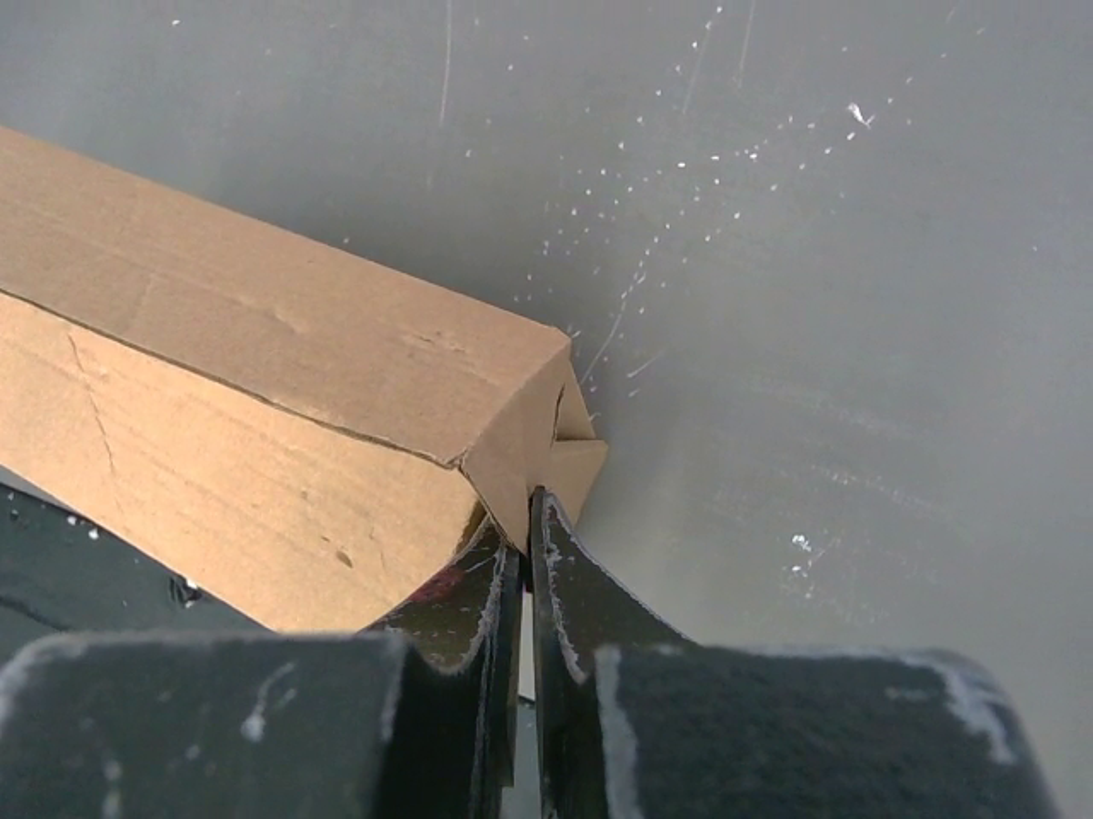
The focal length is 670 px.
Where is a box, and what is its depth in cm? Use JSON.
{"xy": [294, 418], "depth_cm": 14.3}
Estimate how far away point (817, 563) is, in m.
0.303
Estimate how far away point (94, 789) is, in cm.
2.9
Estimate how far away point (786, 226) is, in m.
0.309
